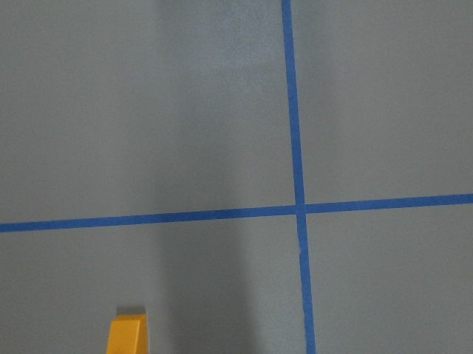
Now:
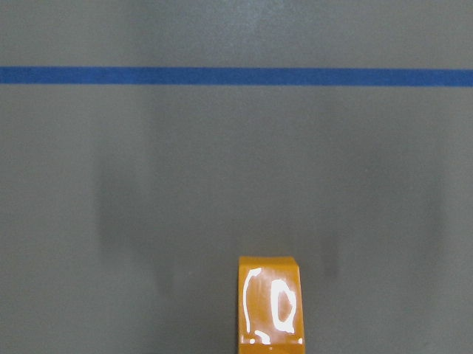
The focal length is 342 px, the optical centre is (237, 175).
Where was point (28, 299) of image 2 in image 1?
[17, 341]
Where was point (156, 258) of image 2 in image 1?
[78, 318]
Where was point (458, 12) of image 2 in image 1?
[223, 179]
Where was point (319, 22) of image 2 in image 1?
[152, 190]
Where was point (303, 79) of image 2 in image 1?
[146, 220]
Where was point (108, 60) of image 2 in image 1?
[50, 217]
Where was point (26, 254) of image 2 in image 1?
[15, 318]
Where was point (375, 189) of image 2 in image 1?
[187, 275]
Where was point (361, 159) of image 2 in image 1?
[178, 260]
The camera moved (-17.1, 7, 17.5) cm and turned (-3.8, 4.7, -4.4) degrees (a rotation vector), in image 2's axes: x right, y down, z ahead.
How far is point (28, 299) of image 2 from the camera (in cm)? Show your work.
In image 1: (17, 341)
Lens distortion: small
Without the rotation = (17, 341) rotated by (3.8, -4.7, 4.4) degrees = (-30, 304)
Parallax in x = -30 - 28 = -58 px
Pixels from centre = -30 - 237 = -267 px
Depth = (focal length * move right - pixels from centre * move ahead) / parallax = (342 * (-17.1) - (-267) * 17.5) / (-58) = (-5848.2 - (-4672.5)) / (-58) = -1175.7 / (-58) = 20.3 cm
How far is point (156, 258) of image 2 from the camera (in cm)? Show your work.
In image 1: (78, 318)
Lens distortion: small
Without the rotation = (78, 318) rotated by (3.8, -4.7, 4.4) degrees = (37, 284)
Parallax in x = 37 - 156 = -119 px
Pixels from centre = 37 - 237 = -200 px
Depth = (focal length * move right - pixels from centre * move ahead) / parallax = (342 * (-17.1) - (-200) * 17.5) / (-119) = (-5848.2 - (-3500)) / (-119) = -2348.2 / (-119) = 19.7 cm
